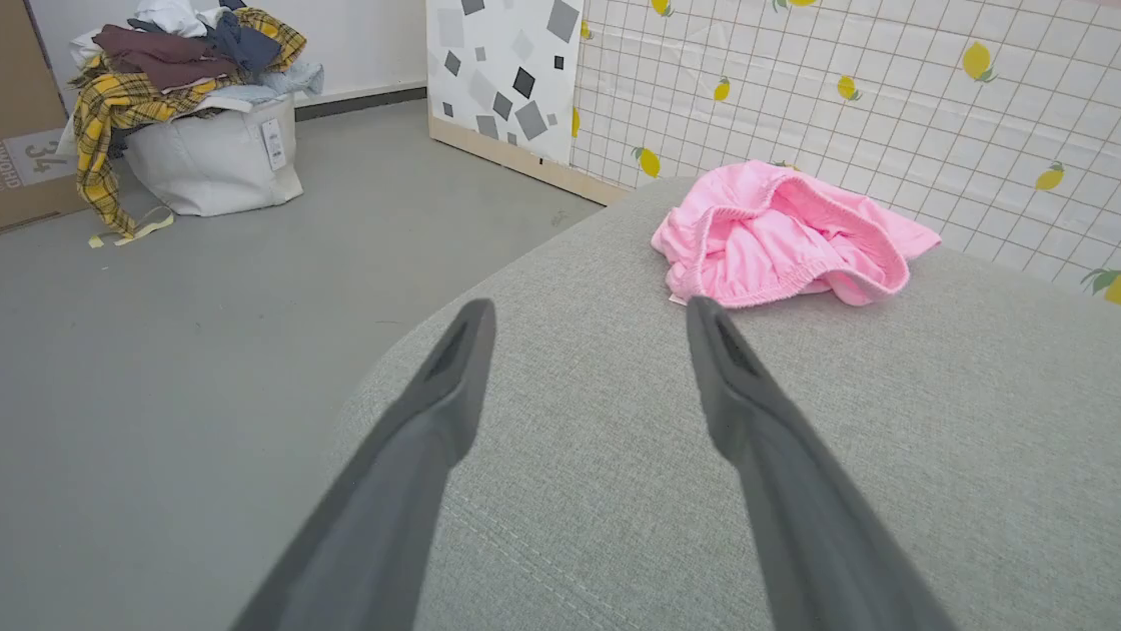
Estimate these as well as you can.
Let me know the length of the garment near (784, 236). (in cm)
23 cm

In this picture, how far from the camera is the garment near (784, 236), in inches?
14 in

